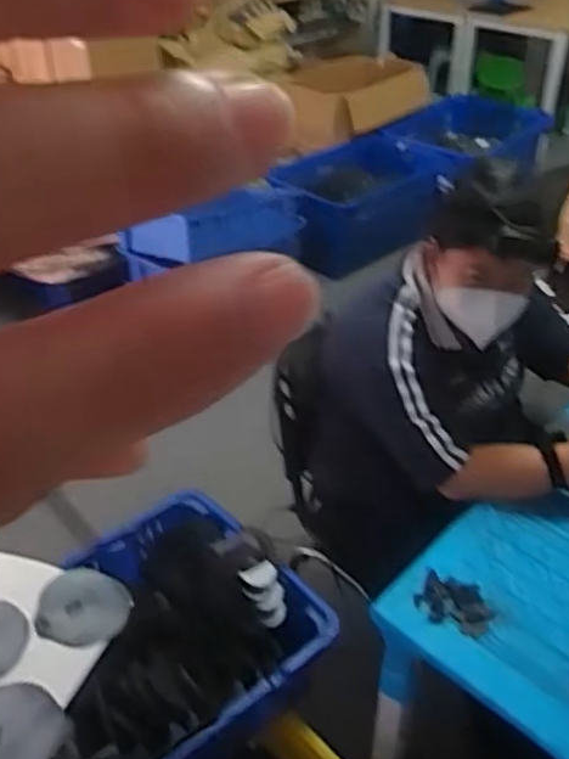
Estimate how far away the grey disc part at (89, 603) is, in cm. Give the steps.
Endpoints: (36, 608), (131, 608)
Physical size ~ 15.6 cm
Apparent size = 131 - 36 = 95 px
Focal length ~ 760 px
Distance = focal length * physical size / apparent size = 760 * 15.6 / 95 = 124.8 cm
